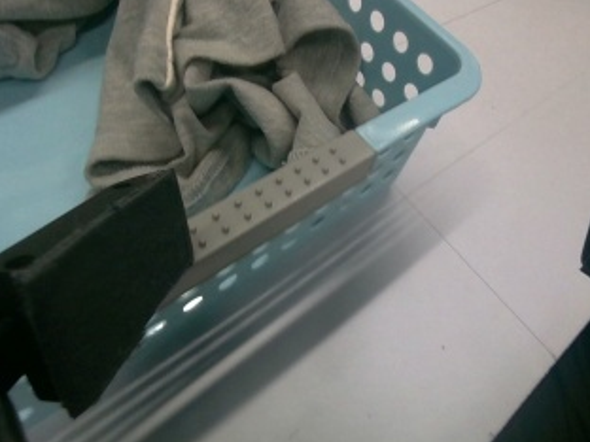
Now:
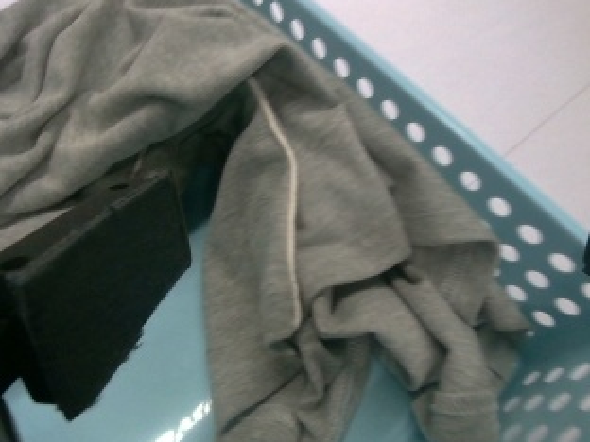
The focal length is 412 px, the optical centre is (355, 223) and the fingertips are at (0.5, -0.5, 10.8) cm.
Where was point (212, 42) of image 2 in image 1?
out of view
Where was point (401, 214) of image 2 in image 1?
[279, 18]
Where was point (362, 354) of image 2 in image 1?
[240, 150]
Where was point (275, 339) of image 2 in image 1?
[141, 78]
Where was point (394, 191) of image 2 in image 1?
[276, 5]
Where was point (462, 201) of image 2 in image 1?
out of view
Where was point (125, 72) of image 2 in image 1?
out of view
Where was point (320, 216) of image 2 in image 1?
[205, 12]
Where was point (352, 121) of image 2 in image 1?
out of view
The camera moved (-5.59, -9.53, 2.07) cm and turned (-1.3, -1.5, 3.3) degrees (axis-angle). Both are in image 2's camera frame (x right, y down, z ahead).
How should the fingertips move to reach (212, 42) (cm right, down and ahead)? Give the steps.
Same point in image 1: out of view, so can't triangulate
Depth by eye ~ 15.9 cm
Right of the camera = (x - centre x) * depth / focal length = (212 - 355) * 15.9 / 412 = -5.5 cm
Down from the camera = (y - centre y) * depth / focal length = (42 - 223) * 15.9 / 412 = -7.0 cm
Offset = (right, down, depth) - fingertips = (-5.5, -7.0, 15.9) - (0.5, -0.5, 10.8) = (-6.0, -6.5, 5.1) cm
Between the fingers? no
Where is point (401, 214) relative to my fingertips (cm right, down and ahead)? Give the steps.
Same point in image 1: (279, 18)
Lens distortion: small
Without the rotation = (279, 18) rotated by (1.3, 1.5, -3.3) degrees = (277, 12)
Parallax in y = 12 - 214 = -202 px
Pixels from centre = 12 - 223 = -211 px
Depth = (focal length * move down - pixels from centre * move ahead) / parallax = (412 * (-9.53) - (-211) * 2.07) / (-202) = (-3926.36 - (-436.77)) / (-202) = -3489.59 / (-202) = 17.3 cm
Right of the camera = (x - centre x) * depth / focal length = (401 - 355) * 17.3 / 412 = 1.9 cm
Down from the camera = (y - centre y) * depth / focal length = (214 - 223) * 17.3 / 412 = -0.4 cm
Offset = (right, down, depth) - fingertips = (1.9, -0.4, 17.3) - (0.5, -0.5, 10.8) = (1.4, 0.1, 6.5) cm
Between the fingers? no
